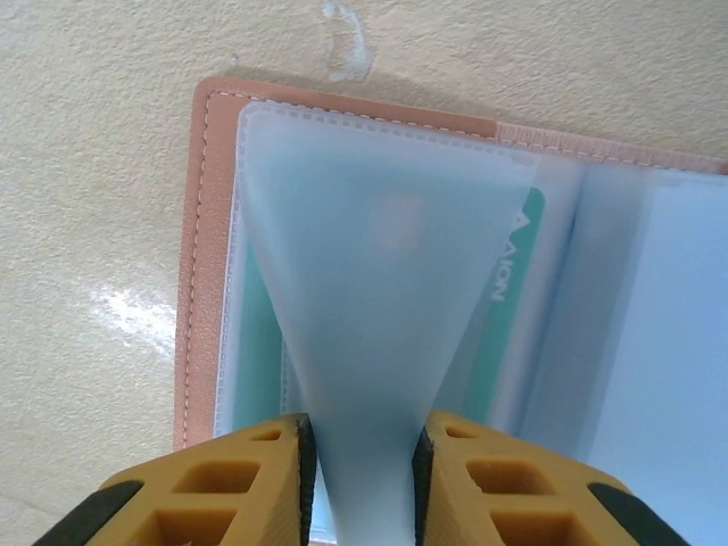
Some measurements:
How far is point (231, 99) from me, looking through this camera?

9.0 cm

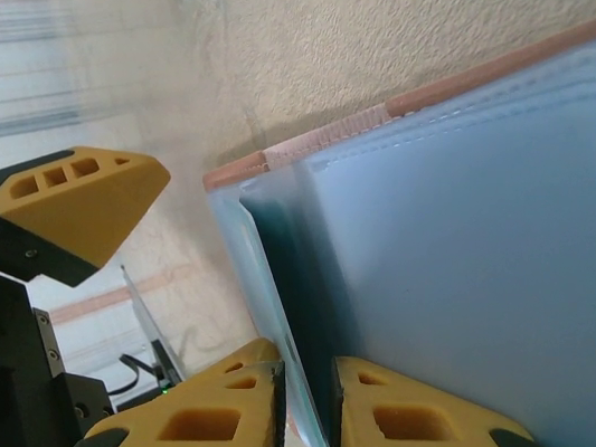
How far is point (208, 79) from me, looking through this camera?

14.5 cm

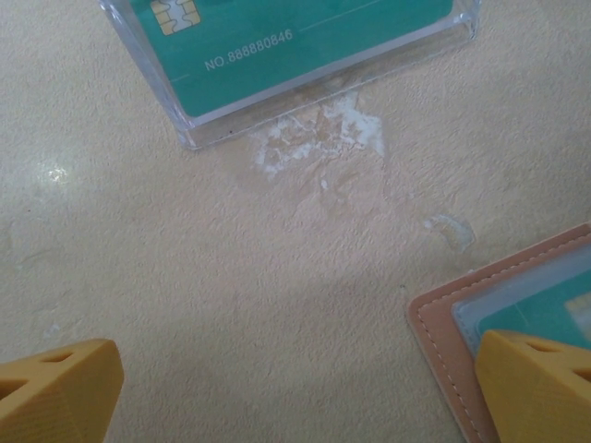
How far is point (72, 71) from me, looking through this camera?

13.2 cm

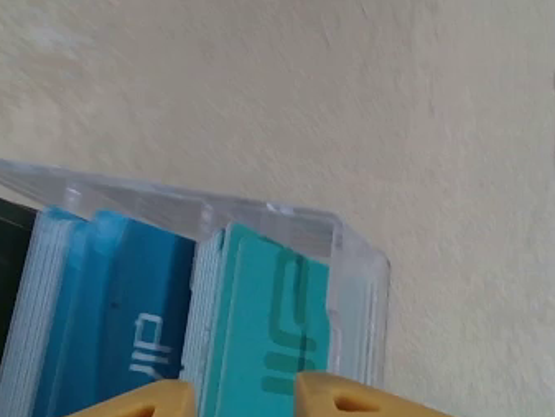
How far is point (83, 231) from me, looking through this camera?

14.4 cm

